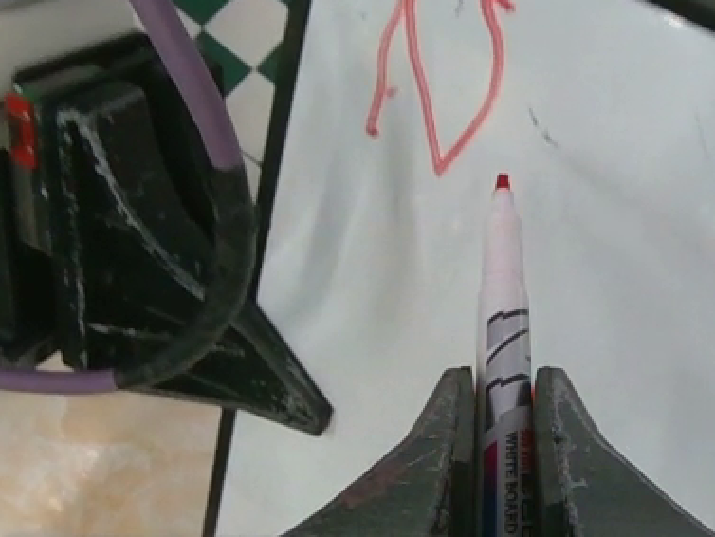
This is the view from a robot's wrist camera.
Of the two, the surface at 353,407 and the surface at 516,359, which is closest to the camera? surface at 516,359
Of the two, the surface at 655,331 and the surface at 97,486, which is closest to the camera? surface at 655,331
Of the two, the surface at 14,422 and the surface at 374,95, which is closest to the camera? surface at 374,95
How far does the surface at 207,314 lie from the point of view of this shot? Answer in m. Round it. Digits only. 0.21
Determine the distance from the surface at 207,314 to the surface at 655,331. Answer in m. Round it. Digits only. 0.11
